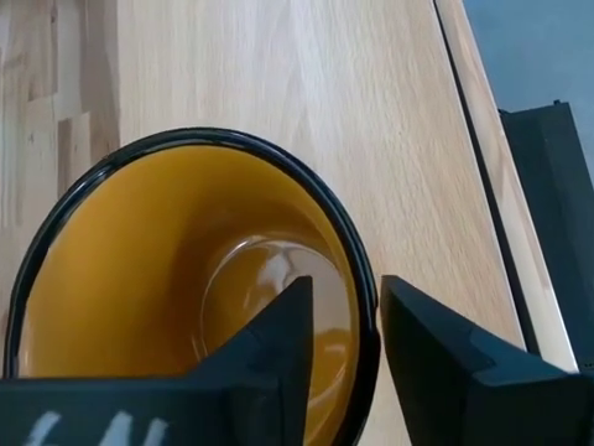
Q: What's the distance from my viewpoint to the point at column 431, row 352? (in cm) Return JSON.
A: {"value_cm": 7.1}
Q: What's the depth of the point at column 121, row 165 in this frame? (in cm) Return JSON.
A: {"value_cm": 12.6}
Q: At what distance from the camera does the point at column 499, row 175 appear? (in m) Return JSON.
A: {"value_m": 0.324}
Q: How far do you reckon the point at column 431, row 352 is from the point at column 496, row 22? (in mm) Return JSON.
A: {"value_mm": 1340}
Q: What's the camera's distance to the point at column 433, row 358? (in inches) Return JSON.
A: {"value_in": 2.8}
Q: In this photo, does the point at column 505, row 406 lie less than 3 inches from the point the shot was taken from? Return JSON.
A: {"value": true}
